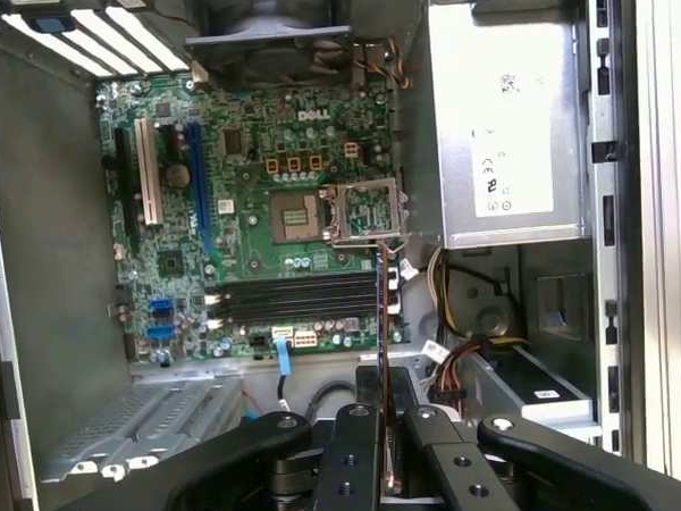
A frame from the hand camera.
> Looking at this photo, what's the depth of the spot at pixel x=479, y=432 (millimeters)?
106
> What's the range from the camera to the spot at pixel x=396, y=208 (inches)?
14.1
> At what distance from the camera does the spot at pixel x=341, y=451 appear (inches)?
3.7
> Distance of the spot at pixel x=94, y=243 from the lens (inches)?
14.4
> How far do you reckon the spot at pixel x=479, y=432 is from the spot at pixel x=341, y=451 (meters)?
0.035
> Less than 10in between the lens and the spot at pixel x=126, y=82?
no
